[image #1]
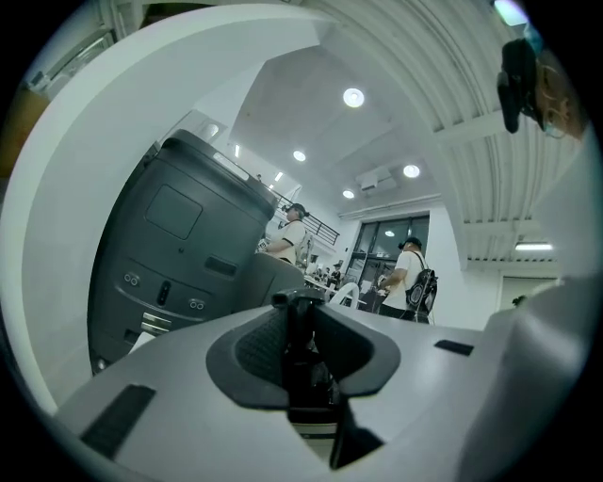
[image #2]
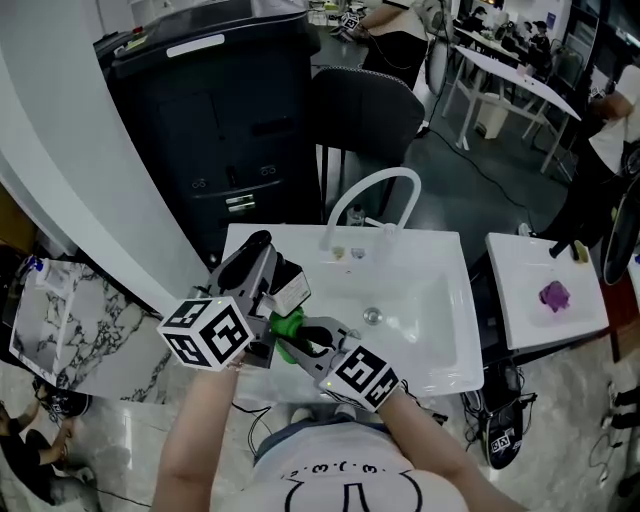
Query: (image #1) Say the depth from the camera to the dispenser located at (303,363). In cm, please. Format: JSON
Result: {"result_cm": 10}
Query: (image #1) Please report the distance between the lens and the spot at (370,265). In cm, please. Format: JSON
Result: {"result_cm": 561}
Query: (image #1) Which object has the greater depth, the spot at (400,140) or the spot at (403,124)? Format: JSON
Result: {"result": "spot at (400,140)"}
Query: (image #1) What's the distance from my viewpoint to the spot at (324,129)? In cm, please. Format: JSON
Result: {"result_cm": 393}
